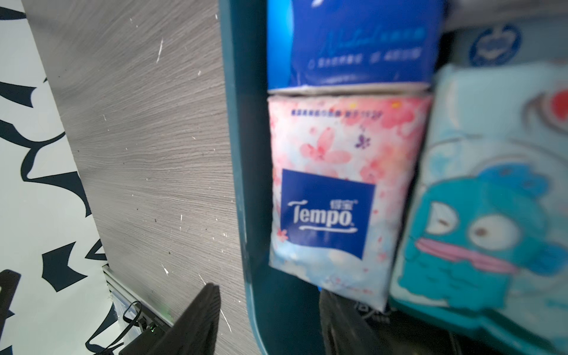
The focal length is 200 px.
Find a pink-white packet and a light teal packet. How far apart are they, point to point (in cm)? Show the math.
Pink-white packet: at (332, 190), depth ≈ 7.0 cm
Light teal packet: at (491, 199), depth ≈ 4.9 cm
Offset in the image plane ≈ 3.4 cm
Depth offset = 7.0 - 4.9 = 2.1 cm
Distance = sqrt(offset in the image plane^2 + depth offset^2) = sqrt(3.4^2 + 2.1^2) = 4.0 cm
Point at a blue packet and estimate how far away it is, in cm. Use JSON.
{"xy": [353, 42], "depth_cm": 5.6}
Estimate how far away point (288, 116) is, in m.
0.07
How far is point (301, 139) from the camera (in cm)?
7.1
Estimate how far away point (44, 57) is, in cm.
42.7
